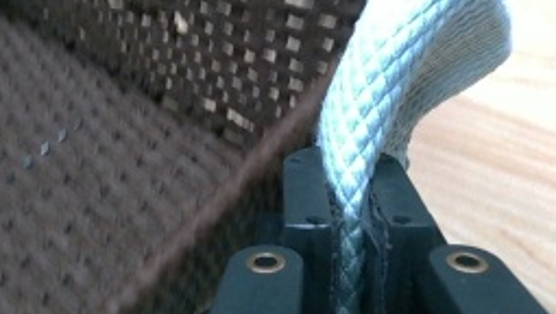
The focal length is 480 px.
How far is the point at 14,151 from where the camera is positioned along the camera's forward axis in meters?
0.286

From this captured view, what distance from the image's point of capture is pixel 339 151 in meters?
0.094

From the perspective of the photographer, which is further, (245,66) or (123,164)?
(123,164)

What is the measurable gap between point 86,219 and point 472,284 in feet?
0.750

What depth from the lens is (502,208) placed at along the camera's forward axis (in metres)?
0.234

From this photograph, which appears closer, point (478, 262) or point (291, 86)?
point (478, 262)

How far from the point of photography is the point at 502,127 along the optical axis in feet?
0.882

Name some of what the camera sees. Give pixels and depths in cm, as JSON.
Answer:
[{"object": "quilted cloth", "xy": [413, 38], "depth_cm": 8.9}]

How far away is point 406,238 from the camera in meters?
0.076

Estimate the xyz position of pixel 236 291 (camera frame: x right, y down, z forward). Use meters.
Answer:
(-0.006, 0.018, 0.064)

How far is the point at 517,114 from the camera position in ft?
0.900

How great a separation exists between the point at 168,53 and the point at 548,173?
0.218m

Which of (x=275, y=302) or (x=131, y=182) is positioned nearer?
(x=275, y=302)

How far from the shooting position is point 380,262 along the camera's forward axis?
0.079 meters

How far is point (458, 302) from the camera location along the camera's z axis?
0.060 metres

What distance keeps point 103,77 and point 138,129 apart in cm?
5.8

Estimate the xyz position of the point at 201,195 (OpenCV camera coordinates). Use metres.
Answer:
(-0.040, 0.020, 0.255)

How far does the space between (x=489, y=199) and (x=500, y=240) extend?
24 mm
